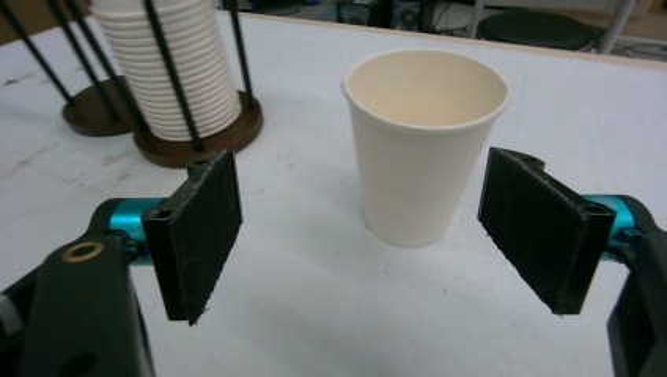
Determine the length of the cup. [centimetres] Tell me briefly. Answer: The physical length of the cup comes to roughly 10.3 centimeters.
Tell me the distance from the viewpoint to the cup. [centimetres] Tell me briefly. Answer: The distance from the camera to the cup is 14.0 centimeters.
